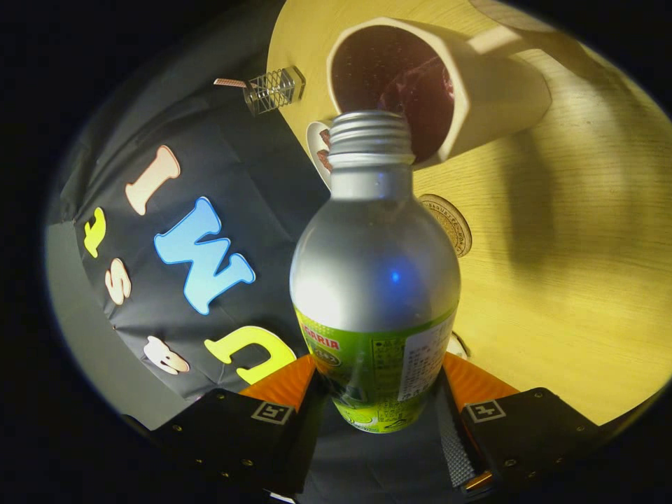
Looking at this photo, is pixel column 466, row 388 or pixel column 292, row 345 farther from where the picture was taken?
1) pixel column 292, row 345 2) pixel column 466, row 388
1
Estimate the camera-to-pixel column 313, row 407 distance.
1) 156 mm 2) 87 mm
2
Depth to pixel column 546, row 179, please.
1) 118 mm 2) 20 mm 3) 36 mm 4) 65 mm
1
